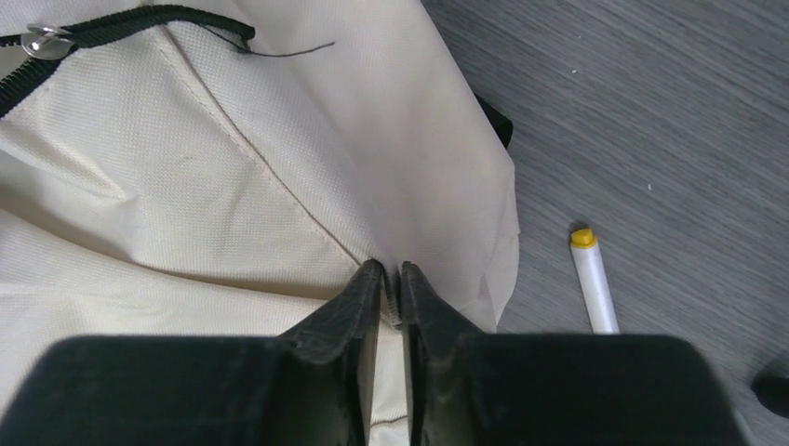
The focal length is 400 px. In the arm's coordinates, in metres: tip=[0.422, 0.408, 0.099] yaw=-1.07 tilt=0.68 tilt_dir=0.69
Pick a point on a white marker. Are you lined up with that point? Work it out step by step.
White marker: at (594, 283)
Going straight down, the gripper lands at: (388, 269)
Gap right in the image ≈ 0.096 m
Gap up in the image ≈ -0.026 m
Image right, in the arm's axes = (cos(yaw), sin(yaw)) = (cos(-1.07), sin(-1.07)) = (0.480, -0.877)
Image up, in the arm's axes = (-sin(yaw), cos(yaw)) = (0.877, 0.480)
Move = gap right × image right + gap up × image up = 0.096 × (0.480, -0.877) + (-0.026) × (0.877, 0.480) = (0.023, -0.097) m
Goal = tip + move = (0.422, 0.408) + (0.023, -0.097) = (0.445, 0.311) m
Distance to move = √(0.023² + (-0.097)²) = 0.100 m
Lined up (within 0.02 m)? 0.100 ≥ 0.02, so no
